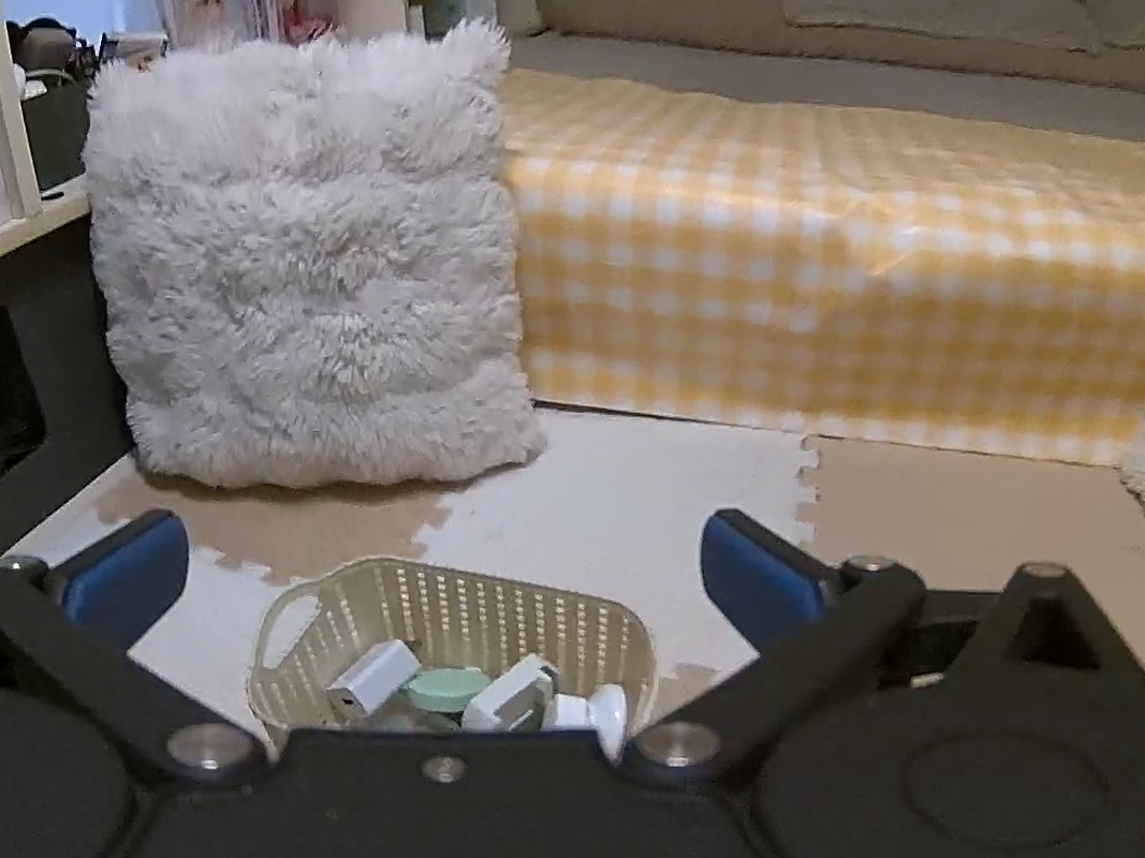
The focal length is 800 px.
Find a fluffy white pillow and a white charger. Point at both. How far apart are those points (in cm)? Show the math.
Fluffy white pillow: pixel (305, 220), depth ~ 59.1 cm
White charger: pixel (388, 665), depth ~ 43.4 cm
Gap in the image plane ~ 28.5 cm
Depth gap = 59.1 - 43.4 = 15.7 cm
Distance = sqrt(gap in the image plane**2 + depth gap**2) = sqrt(28.5**2 + 15.7**2) = 32.5 cm
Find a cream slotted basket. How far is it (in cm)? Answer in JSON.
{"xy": [454, 617], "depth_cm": 45.2}
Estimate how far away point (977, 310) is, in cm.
54.0
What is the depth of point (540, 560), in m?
0.572
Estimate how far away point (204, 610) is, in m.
0.546
